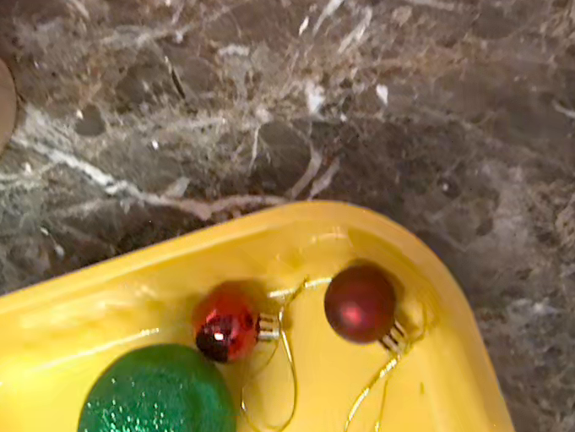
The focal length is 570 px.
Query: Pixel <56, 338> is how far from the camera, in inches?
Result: About 9.7 inches.
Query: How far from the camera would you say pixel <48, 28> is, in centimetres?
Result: Close to 29.6 centimetres.
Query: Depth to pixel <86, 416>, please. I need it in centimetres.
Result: Depth: 20.2 centimetres.
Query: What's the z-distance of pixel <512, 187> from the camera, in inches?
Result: Depth: 9.4 inches.
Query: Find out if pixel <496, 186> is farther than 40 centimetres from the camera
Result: No.
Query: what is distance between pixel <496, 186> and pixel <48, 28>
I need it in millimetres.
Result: Somewhere around 238 millimetres.
